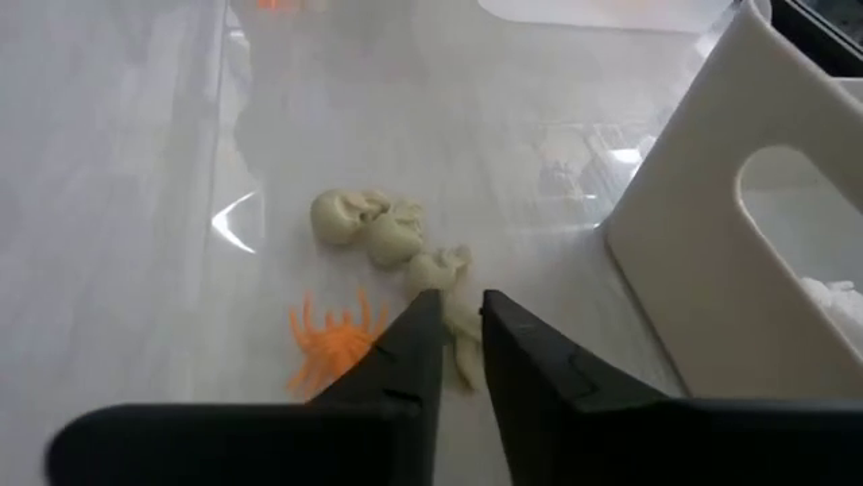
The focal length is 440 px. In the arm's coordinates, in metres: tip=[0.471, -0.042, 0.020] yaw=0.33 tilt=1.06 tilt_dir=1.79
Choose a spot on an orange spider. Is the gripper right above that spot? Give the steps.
Orange spider: pixel (333, 346)
Where the gripper would land: (458, 342)
Error right in the image ≈ -0.033 m
Error up in the image ≈ -0.004 m
Image right, in the arm's axes = (cos(yaw), sin(yaw)) = (cos(0.33), sin(0.33)) = (0.946, 0.324)
Image up, in the arm's axes = (-sin(yaw), cos(yaw)) = (-0.324, 0.946)
Move = error right × image right + error up × image up = -0.033 × (0.946, 0.324) + (-0.004) × (-0.324, 0.946) = (-0.030, -0.014) m
Target = tip + move = (0.471, -0.042) + (-0.030, -0.014) = (0.441, -0.056) m
Length of the move = √((-0.030)² + (-0.014)²) = 0.033 m
Lined up (within 0.02 m)? 0.033 ≥ 0.02, so no
